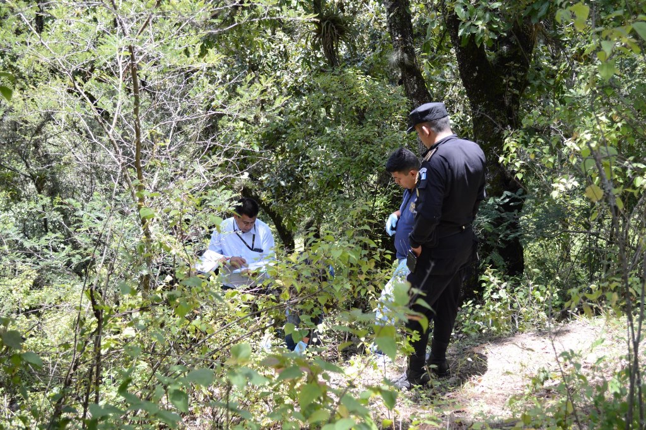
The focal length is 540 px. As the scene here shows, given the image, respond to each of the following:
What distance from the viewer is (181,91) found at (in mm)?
5719

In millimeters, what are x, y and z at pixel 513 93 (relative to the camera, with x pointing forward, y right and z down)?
(7379, 2598, -1654)

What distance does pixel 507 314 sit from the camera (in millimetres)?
5531

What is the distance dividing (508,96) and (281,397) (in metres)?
5.95

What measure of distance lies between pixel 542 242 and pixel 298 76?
5.56 m

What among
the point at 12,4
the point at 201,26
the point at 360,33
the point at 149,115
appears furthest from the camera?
the point at 360,33

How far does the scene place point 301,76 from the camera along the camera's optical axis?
10.6 meters

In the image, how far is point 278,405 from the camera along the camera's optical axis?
2.83m

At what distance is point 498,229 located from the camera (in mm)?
6844

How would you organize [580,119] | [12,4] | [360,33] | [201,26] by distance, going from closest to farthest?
1. [12,4]
2. [580,119]
3. [201,26]
4. [360,33]

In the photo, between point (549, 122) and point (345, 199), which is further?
point (345, 199)

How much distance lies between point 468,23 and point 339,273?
4.15 m

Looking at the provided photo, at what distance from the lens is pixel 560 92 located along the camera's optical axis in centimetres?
893

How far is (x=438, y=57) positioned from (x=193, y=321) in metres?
8.53

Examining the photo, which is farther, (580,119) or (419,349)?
(580,119)

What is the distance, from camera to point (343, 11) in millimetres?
11008

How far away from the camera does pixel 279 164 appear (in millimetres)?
9852

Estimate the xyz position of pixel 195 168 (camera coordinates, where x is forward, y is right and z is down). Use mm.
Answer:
(4691, -1109, -405)

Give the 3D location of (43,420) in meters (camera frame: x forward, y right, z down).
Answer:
(2.83, -1.46, 1.08)

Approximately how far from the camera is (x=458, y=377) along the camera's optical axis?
4.21 metres

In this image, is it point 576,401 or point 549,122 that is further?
point 549,122

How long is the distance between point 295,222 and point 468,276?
4.11 m

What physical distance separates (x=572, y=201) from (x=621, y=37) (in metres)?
3.74
